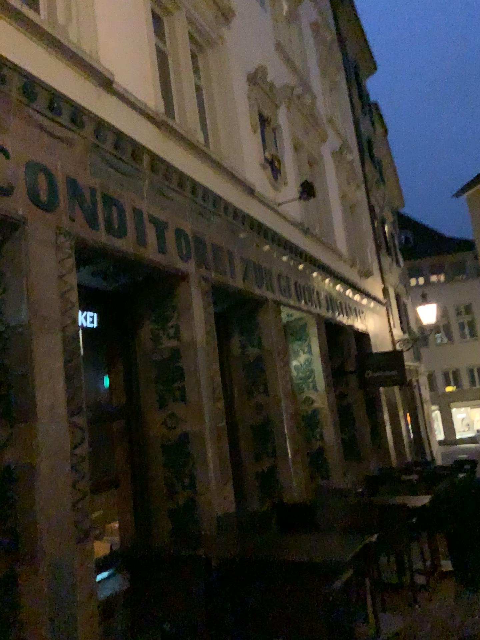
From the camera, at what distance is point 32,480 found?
2.87 m

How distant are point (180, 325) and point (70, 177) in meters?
1.58

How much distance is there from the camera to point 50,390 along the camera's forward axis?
301 cm

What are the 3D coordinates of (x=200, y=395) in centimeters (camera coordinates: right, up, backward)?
(-33, -71, -456)

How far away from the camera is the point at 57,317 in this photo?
10.4ft

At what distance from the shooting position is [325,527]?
4.30 meters

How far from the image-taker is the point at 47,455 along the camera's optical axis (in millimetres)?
2926

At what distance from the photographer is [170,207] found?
4.57 m

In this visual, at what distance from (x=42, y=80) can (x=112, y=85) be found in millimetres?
764

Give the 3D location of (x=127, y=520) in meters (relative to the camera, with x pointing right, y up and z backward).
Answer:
(-0.97, -1.80, -4.60)

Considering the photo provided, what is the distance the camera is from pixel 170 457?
4445 mm

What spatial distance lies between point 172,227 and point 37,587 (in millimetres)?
2859

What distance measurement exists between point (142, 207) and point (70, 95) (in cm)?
96

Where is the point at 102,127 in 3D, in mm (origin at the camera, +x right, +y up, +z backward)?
(-1017, 1384, -3949)

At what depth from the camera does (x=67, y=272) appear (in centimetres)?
335

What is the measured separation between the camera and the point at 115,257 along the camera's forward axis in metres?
3.91
